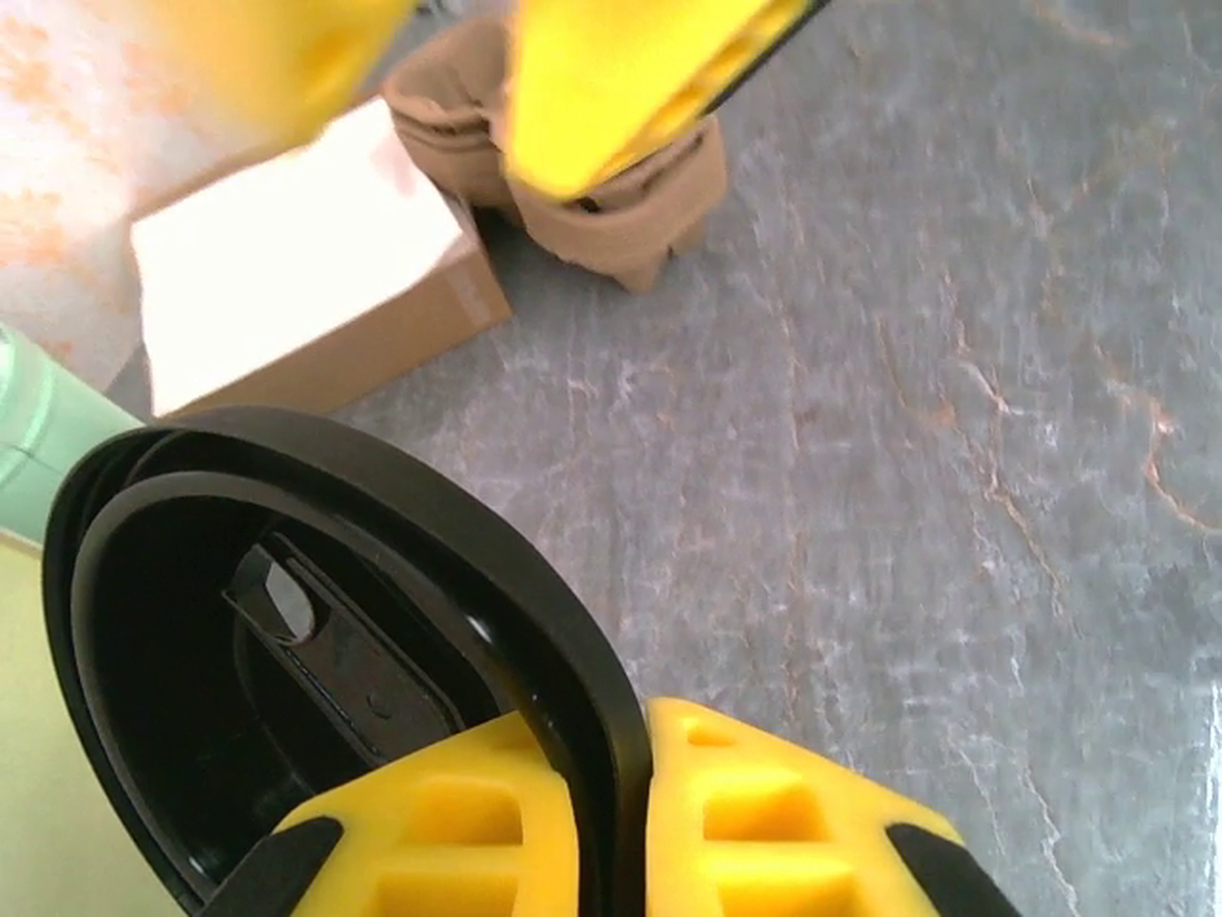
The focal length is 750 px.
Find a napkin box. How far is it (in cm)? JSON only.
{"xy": [306, 277], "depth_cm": 45.1}
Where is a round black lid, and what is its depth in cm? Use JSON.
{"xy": [287, 650], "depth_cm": 10.9}
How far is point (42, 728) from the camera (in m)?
0.20
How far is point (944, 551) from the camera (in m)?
0.33
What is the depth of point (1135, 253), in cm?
38.3
